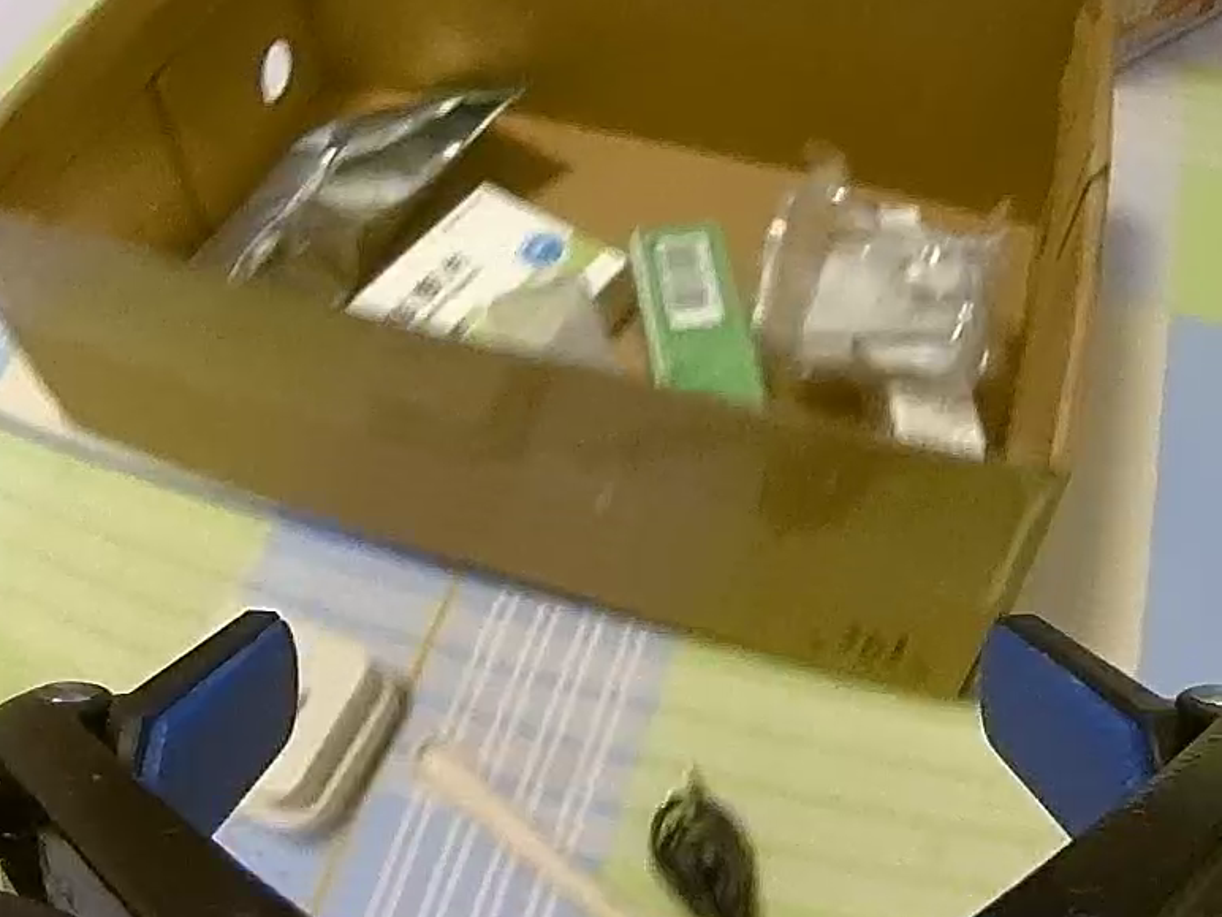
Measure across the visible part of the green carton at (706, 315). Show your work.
Physical size ≈ 3.2 cm
Endpoints: (643, 328), (742, 308)
Size in the image = √((742 - 643)² + (328 - 308)²) = 101 px
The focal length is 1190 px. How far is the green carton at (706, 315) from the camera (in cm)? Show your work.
Depth = focal length · physical size / size in the image = 1190 · 3.2 / 101 = 37.7 cm
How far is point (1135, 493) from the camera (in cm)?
38.4
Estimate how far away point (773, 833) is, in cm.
32.0
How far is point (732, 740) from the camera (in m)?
0.34
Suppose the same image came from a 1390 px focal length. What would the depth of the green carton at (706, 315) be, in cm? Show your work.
Depth = focal length · physical size / size in the image = 1390 · 3.2 / 101 = 44.0 cm
